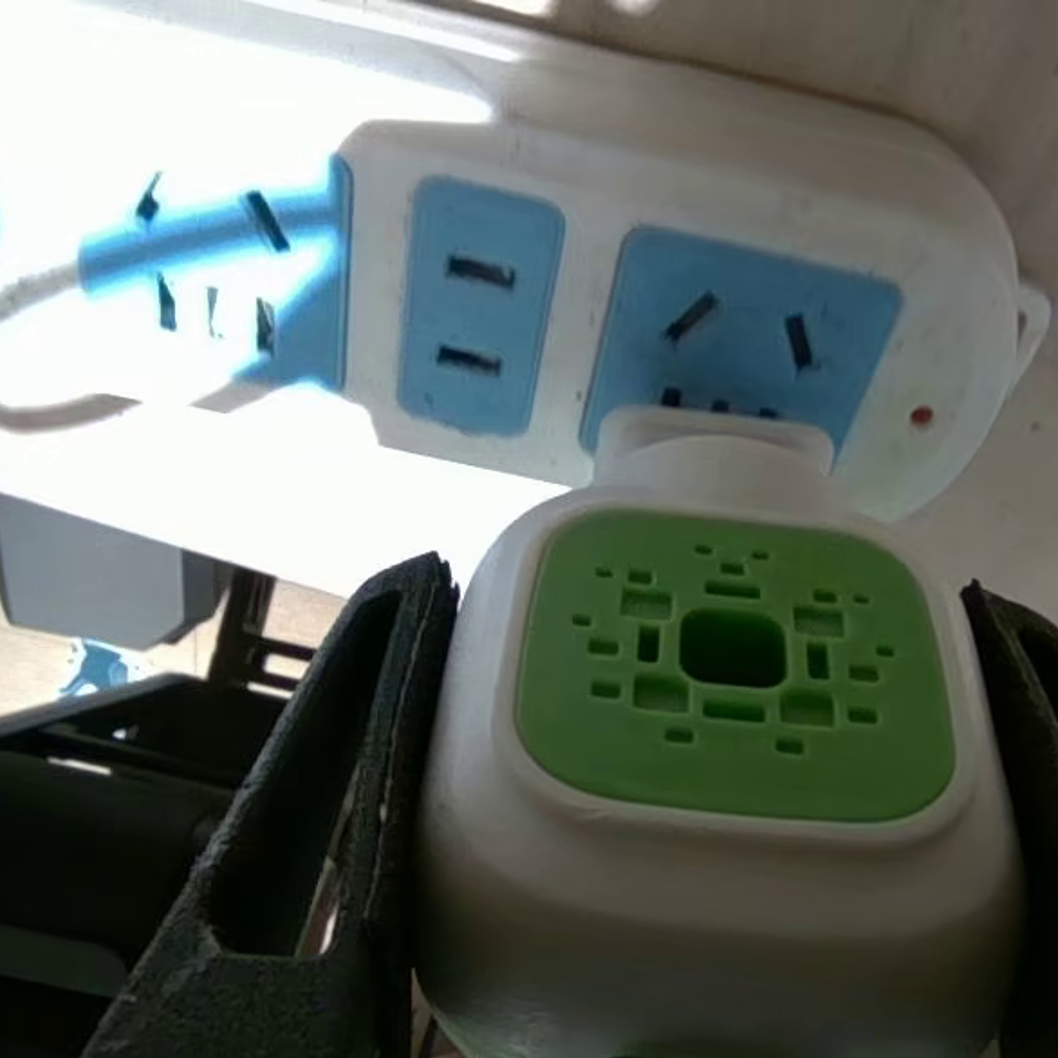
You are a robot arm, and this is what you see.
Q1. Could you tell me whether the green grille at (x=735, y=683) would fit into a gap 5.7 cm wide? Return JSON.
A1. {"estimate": true}

